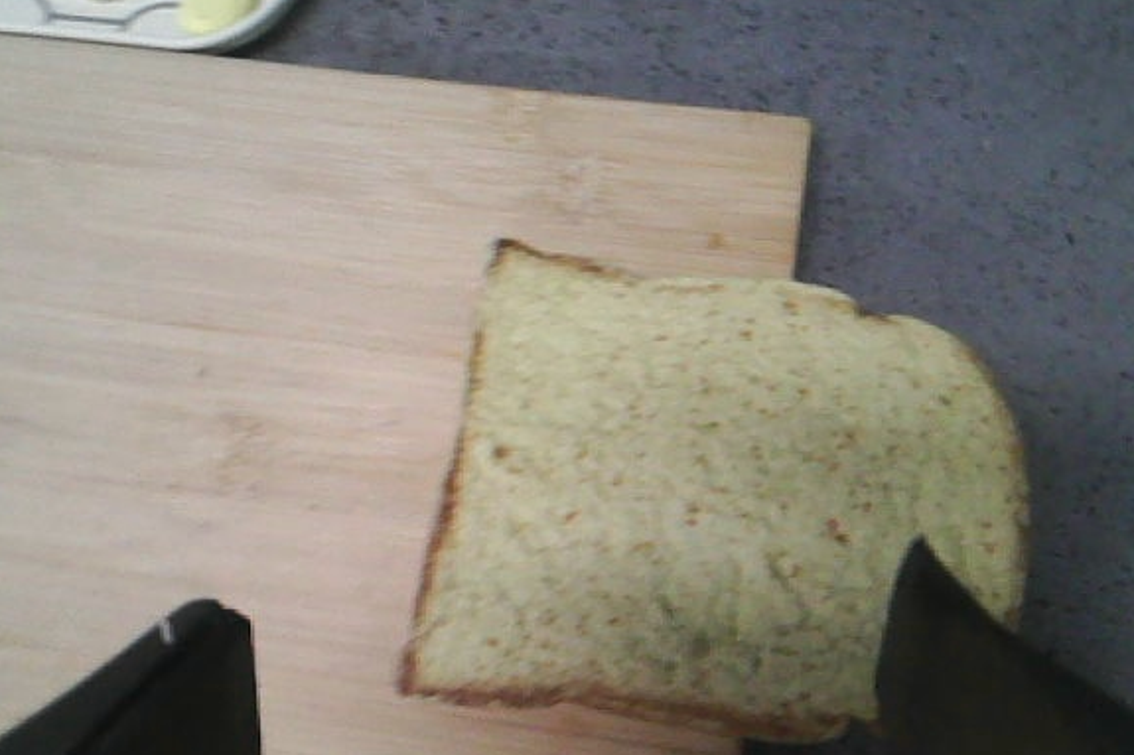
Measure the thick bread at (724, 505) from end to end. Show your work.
Actual span ≈ 14.1 cm
Edge pixels: (454, 468), (1024, 548)
Span in pixels = √((1024 − 454)² + (548 − 468)²) = 576 px
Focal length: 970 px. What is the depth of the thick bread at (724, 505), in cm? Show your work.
Distance from the camera = focal length × actual span ÷ span in pixels = 970 × 14.1 ÷ 576 = 23.7 cm
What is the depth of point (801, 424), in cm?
24.7
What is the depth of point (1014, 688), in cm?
8.7
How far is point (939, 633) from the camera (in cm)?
10.0
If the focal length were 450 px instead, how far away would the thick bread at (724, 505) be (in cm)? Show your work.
Distance from the camera = focal length × actual span ÷ span in pixels = 450 × 14.1 ÷ 576 = 11.0 cm
